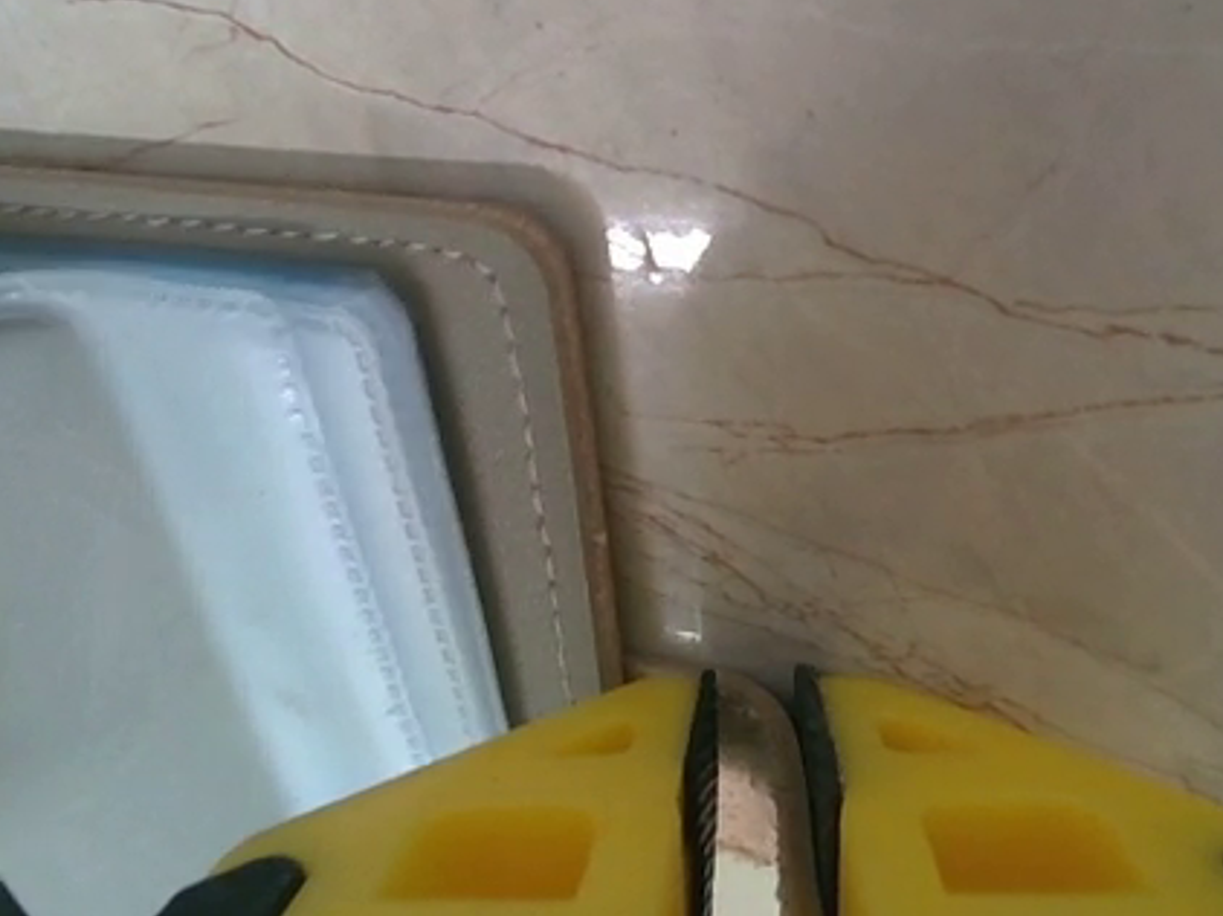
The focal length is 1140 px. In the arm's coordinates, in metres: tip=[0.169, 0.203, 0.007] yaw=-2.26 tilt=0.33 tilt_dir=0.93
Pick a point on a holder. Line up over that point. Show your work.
Holder: pixel (175, 563)
Going straight down, the gripper lands at: (760, 729)
Error right in the image ≈ -0.052 m
Error up in the image ≈ 0.009 m
Image right, in the arm's axes = (cos(yaw), sin(yaw)) = (cos(-2.26), sin(-2.26)) = (-0.636, -0.772)
Image up, in the arm's axes = (-sin(yaw), cos(yaw)) = (0.772, -0.636)
Move = error right * image right + error up * image up = -0.052 * (-0.636, -0.772) + 0.009 * (0.772, -0.636) = (0.040, 0.034) m
Target = tip + move = (0.169, 0.203) + (0.040, 0.034) = (0.209, 0.237) m
Distance to move = sqrt(0.040^2 + 0.034^2) = 0.052 m
Lined up to begin with (within 0.02 m)? 0.052 >= 0.02, so no
